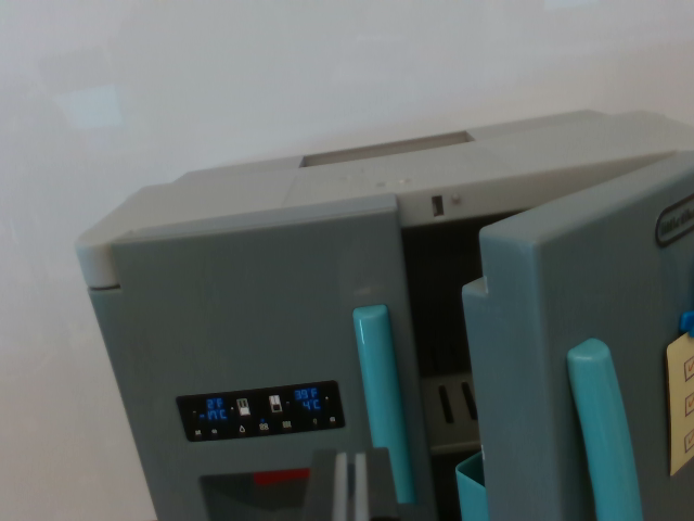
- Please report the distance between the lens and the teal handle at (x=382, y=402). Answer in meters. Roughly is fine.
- 0.31 m.
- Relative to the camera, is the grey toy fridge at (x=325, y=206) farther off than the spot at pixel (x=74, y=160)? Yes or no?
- No.
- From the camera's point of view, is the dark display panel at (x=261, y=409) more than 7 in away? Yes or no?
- Yes.
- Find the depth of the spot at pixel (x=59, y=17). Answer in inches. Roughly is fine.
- 19 in.
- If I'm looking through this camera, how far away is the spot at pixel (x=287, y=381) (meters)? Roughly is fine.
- 0.32 m.
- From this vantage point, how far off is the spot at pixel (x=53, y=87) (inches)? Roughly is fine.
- 19 in.
